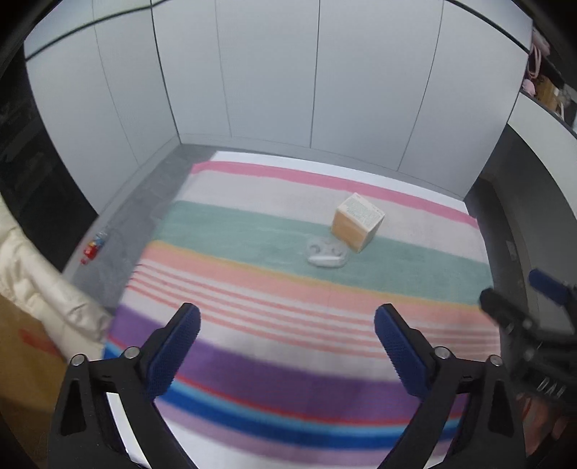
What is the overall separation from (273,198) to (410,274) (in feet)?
0.757

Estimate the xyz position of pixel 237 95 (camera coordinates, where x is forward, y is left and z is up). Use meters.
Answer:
(0.920, 0.250, 0.747)

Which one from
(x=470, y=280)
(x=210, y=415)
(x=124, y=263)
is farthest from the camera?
(x=124, y=263)

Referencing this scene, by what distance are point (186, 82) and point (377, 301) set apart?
4.364 feet

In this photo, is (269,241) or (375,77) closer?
(269,241)

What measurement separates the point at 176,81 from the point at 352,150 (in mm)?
1060

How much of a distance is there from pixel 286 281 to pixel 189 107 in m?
1.284

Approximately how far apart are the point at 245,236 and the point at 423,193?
1.093 feet

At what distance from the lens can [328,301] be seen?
0.246 m

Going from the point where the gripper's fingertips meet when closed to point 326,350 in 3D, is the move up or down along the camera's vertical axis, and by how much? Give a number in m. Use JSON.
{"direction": "down", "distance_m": 0.079}

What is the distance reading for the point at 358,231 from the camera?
254mm

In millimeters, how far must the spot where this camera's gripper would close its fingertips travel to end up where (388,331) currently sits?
62

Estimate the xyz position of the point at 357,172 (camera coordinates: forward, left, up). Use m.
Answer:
(0.380, -0.131, 0.131)

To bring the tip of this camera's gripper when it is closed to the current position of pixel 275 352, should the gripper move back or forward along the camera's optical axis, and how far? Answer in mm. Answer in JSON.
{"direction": "forward", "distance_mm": 83}

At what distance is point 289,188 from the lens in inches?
13.79

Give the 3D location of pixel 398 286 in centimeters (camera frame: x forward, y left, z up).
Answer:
(25.5, -14.3, -5.6)

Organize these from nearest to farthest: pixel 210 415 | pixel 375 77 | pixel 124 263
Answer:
pixel 210 415 < pixel 375 77 < pixel 124 263

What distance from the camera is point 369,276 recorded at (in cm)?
26.4

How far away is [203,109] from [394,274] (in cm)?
126.8

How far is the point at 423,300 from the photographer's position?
24.3 cm

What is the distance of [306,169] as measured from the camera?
380mm

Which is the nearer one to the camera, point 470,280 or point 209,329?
point 209,329

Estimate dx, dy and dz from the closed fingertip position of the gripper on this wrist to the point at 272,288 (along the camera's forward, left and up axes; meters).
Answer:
(0.125, 0.016, -0.018)

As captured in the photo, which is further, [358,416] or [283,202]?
[283,202]

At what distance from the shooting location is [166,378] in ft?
0.217

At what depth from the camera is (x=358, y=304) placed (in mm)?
244

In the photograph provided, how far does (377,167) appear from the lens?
102.4cm
